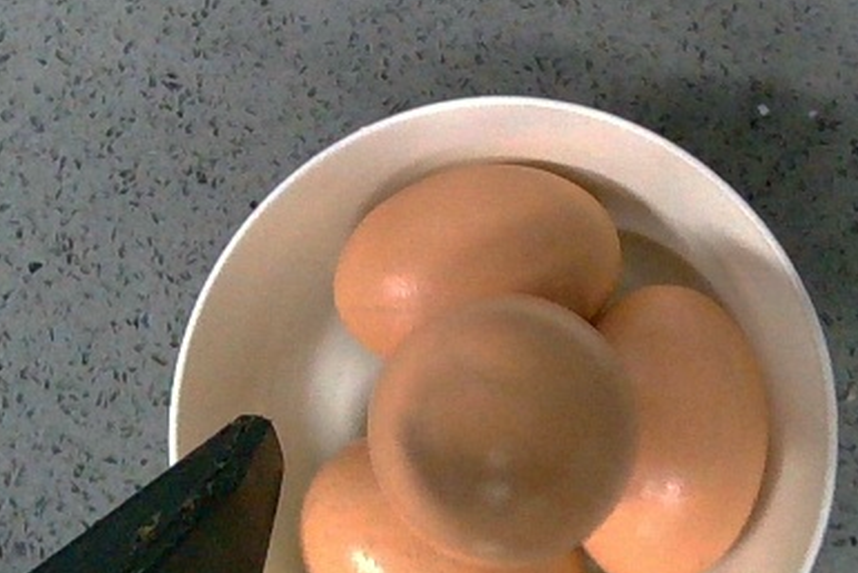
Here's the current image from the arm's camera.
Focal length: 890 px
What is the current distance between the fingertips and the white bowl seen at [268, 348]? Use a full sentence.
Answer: The white bowl seen at [268, 348] lies roughly 10 cm from the fingertips.
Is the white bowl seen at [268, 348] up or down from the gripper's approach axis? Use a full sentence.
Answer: In the gripper's frame, pointing straight at the white bowl seen at [268, 348] requires the gripper to move down.
